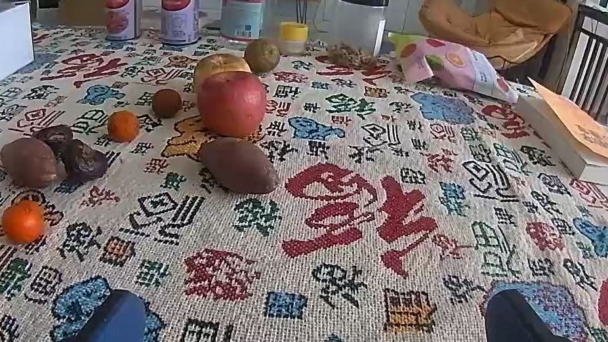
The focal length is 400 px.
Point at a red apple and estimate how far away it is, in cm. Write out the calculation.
Location: (231, 99)
Endpoints: (197, 98), (265, 107)
Size in pixels = √((265 − 197)² + (107 − 98)²) = 69 px
Physical size ≈ 6.6 cm
Distance = focal length × physical size / size in pixels = 400 × 6.6 / 69 = 38.3 cm
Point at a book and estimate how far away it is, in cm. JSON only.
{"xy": [592, 167], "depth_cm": 39.4}
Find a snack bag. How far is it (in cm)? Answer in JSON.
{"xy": [457, 66], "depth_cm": 57.2}
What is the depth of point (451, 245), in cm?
29.1
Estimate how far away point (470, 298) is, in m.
0.246
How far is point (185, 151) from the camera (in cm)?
35.3
